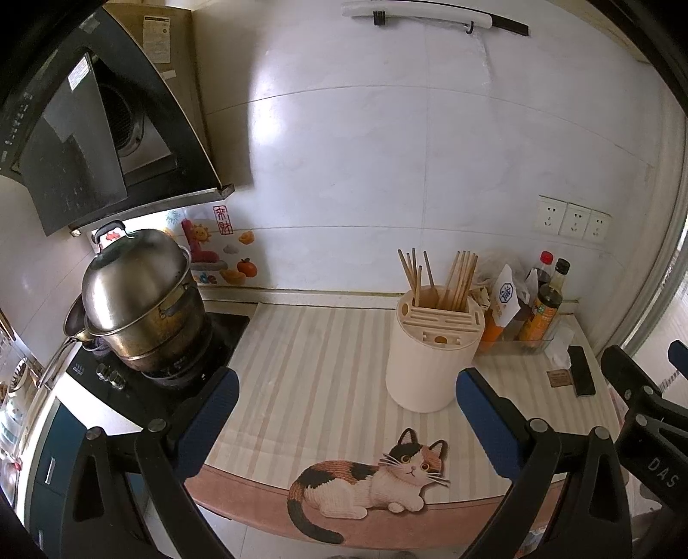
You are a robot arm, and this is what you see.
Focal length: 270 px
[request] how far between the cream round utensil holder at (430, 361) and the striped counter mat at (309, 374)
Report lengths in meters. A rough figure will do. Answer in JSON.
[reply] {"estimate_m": 0.29}
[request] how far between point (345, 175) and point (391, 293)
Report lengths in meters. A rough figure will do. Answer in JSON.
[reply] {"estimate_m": 0.32}
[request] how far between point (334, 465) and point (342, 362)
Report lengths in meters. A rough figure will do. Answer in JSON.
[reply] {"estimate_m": 0.23}
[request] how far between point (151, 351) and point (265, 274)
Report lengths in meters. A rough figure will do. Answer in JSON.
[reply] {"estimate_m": 0.37}
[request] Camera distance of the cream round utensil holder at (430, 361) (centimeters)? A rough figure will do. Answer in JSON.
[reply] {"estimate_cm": 36}
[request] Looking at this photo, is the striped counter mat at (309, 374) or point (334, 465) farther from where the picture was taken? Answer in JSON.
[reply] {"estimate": "striped counter mat at (309, 374)"}
